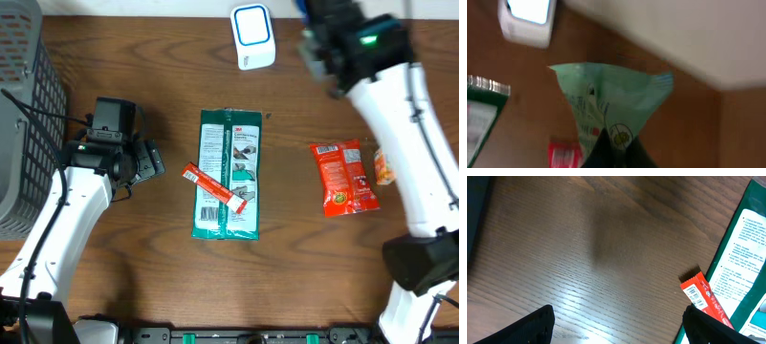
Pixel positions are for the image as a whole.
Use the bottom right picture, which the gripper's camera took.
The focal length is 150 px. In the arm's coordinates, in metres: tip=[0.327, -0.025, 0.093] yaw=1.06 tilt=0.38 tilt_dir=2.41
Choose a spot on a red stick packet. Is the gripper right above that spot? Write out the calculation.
Red stick packet: pixel (703, 298)
Spot straight below the gripper: (610, 279)
Gap right in the picture ≈ 0.116 m
Gap up in the picture ≈ -0.020 m
Picture right, in the arm's axes = (cos(yaw), sin(yaw)) = (cos(1.06), sin(1.06)) = (0.489, 0.872)
Picture up, in the arm's axes = (-sin(yaw), cos(yaw)) = (-0.872, 0.489)
Move = gap right × picture right + gap up × picture up = 0.116 × (0.489, 0.872) + (-0.020) × (-0.872, 0.489) = (0.074, 0.091) m
Goal = tip + move = (0.327, -0.025) + (0.074, 0.091) = (0.401, 0.066) m
Length of the move = √(0.074² + 0.091²) = 0.117 m
Lined up (within 0.02 m)? 0.117 ≥ 0.02, so no
